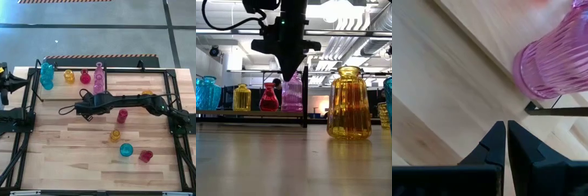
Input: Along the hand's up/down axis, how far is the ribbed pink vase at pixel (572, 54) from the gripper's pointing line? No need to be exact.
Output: 4 cm up
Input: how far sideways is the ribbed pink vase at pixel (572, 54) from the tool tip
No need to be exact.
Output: 5 cm to the right
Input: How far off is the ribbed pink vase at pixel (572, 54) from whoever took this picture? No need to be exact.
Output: around 13 cm
